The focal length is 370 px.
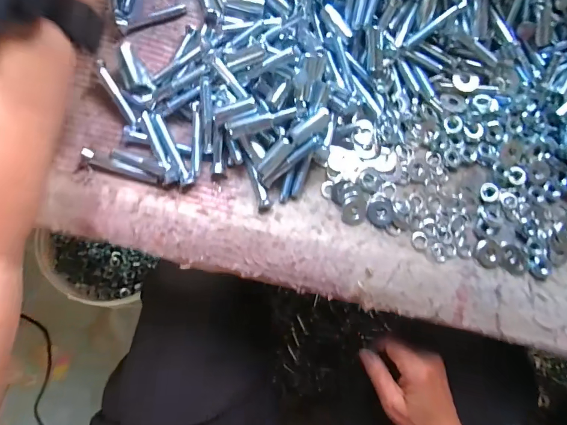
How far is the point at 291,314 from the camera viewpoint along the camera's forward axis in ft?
2.43

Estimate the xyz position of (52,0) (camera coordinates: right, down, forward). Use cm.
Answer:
(-12.8, -11.9, 21.9)

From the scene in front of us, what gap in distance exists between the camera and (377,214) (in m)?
0.30

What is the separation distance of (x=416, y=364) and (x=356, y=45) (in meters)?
0.29

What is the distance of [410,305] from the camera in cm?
29.3

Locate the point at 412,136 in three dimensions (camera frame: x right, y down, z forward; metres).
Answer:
(0.116, -0.068, 0.316)

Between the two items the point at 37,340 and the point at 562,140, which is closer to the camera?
the point at 562,140

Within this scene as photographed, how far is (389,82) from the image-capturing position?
30.6 centimetres

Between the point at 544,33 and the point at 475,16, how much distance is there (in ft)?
0.21

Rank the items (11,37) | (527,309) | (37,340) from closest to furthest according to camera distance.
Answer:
(11,37), (527,309), (37,340)

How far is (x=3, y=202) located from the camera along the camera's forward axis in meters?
0.21

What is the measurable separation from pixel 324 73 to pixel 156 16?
0.510 ft

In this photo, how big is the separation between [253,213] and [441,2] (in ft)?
0.78

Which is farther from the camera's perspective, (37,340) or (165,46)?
(37,340)

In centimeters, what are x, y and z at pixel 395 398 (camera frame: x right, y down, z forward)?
(10.4, 17.0, 32.9)

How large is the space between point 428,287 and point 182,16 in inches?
12.46

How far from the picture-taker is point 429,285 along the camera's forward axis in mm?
294

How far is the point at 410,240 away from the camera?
30.5 cm

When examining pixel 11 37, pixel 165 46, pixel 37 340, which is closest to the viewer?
pixel 11 37

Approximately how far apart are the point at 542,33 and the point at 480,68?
0.06 meters

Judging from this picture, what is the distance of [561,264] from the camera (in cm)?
30.1

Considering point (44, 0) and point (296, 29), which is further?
point (296, 29)

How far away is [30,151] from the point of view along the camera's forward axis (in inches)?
8.96
